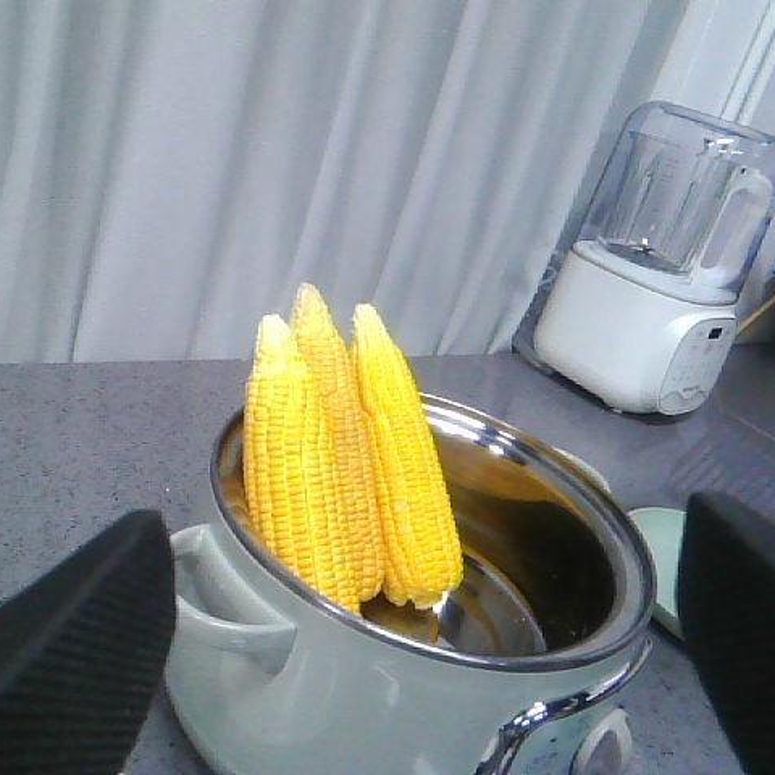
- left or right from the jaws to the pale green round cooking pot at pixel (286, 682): left
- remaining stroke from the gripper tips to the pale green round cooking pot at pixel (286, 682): 151 mm
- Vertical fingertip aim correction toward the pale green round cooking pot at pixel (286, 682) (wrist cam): down
